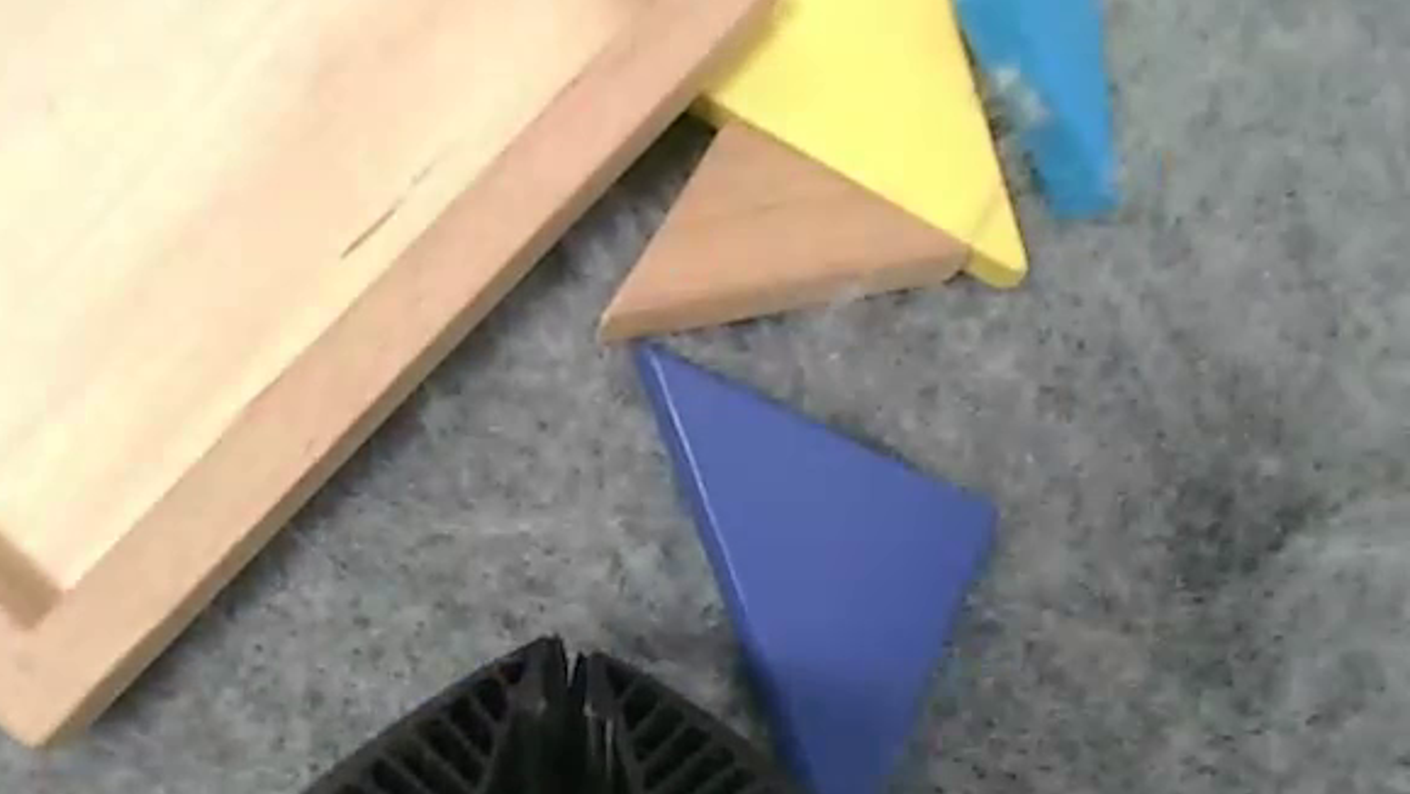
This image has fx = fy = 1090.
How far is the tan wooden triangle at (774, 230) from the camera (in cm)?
13.9
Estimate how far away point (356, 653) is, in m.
0.133
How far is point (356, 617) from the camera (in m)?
0.133
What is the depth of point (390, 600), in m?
0.133
